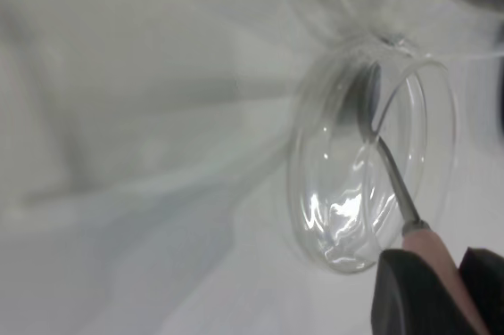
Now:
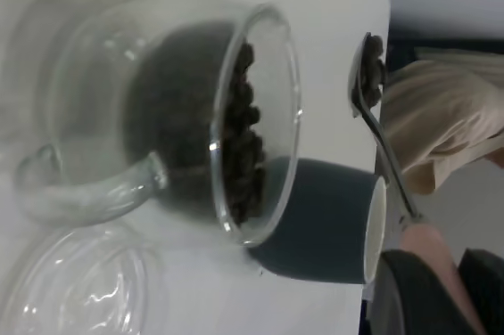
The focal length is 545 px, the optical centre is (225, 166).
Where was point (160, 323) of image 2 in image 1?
[422, 190]
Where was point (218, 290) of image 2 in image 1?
[479, 165]
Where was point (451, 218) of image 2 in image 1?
out of view
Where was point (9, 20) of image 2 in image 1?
out of view
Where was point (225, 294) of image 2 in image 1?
[485, 171]
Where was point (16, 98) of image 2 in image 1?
out of view
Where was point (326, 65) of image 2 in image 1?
out of view
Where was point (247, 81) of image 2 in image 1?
out of view
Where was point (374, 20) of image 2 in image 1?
out of view
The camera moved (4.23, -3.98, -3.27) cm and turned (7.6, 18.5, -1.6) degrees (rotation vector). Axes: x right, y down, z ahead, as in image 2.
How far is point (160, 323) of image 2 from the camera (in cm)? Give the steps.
In image 1: (422, 190)
Lens distortion: small
With the camera's turn undone = (422, 190) rotated by (-7.6, -18.5, 1.6) degrees = (238, 263)
Parallax in x = 238 - 160 = 78 px
Pixels from centre = 238 - 225 = 13 px
Depth = (focal length · move right - pixels from centre · move ahead) / parallax = (545 · 4.23 - 13 · (-3.27)) / 78 = (2305.35 - (-42.51)) / 78 = 2347.86 / 78 = 30.1 cm
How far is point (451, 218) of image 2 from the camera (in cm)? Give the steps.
In image 1: out of view, so can't triangulate
Depth by eye ≈ 147.0 cm
